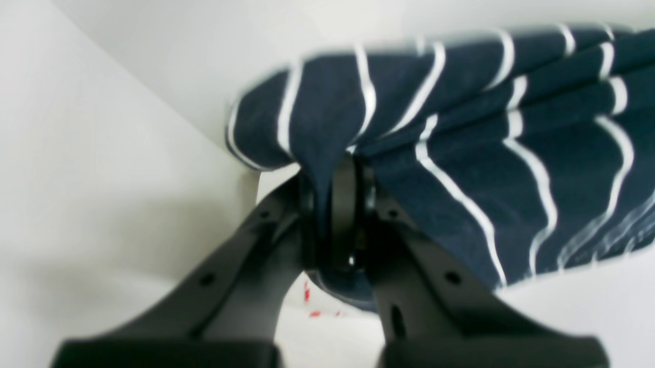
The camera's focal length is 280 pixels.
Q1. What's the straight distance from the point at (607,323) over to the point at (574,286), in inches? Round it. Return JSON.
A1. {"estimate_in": 2}

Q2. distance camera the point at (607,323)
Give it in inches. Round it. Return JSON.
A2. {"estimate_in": 13}

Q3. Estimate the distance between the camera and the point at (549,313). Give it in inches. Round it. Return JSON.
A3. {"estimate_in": 14}

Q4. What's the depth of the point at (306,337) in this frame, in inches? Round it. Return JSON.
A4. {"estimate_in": 18}

